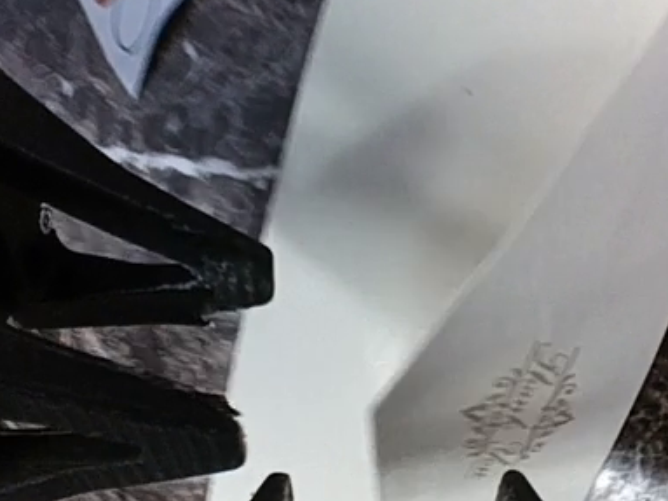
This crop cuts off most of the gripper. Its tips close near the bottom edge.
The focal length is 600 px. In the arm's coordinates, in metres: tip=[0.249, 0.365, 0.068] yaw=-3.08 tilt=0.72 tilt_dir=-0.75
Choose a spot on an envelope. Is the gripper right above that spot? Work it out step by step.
Envelope: at (531, 63)
Where the gripper would land: (489, 429)
Gap right in the picture: about 0.010 m
Gap up in the picture: about 0.083 m
Picture right, in the arm's axes = (cos(yaw), sin(yaw)) = (cos(-3.08), sin(-3.08)) = (-0.998, -0.062)
Picture up, in the arm's axes = (-sin(yaw), cos(yaw)) = (0.062, -0.998)
Move = gap right * picture right + gap up * picture up = 0.010 * (-0.998, -0.062) + 0.083 * (0.062, -0.998) = (-0.005, -0.083) m
Goal = tip + move = (0.249, 0.365) + (-0.005, -0.083) = (0.244, 0.282) m
Length of the move = sqrt((-0.005)^2 + (-0.083)^2) = 0.083 m
Lined up (within 0.02 m)? 0.083 >= 0.02, so no
